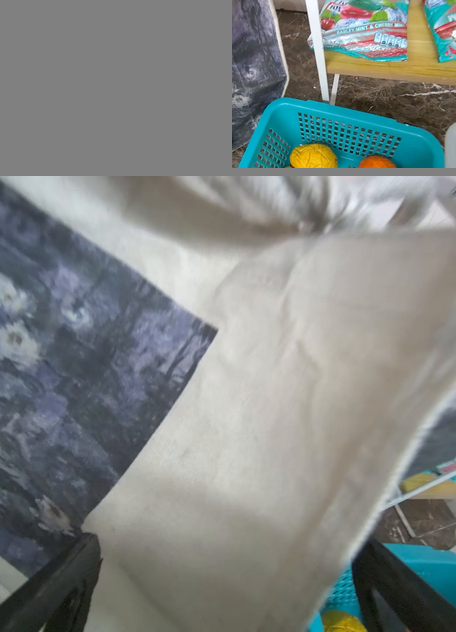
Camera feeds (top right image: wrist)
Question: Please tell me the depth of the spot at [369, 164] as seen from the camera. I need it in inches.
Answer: 11.5 inches.

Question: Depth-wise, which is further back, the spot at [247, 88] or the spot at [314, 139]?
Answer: The spot at [314, 139].

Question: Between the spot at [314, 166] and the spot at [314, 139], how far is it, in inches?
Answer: 2.1 inches.

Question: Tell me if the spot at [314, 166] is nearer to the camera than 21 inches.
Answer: Yes.

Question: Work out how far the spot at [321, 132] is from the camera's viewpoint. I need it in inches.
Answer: 12.2 inches.

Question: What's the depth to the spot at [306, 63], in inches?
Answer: 18.9 inches.

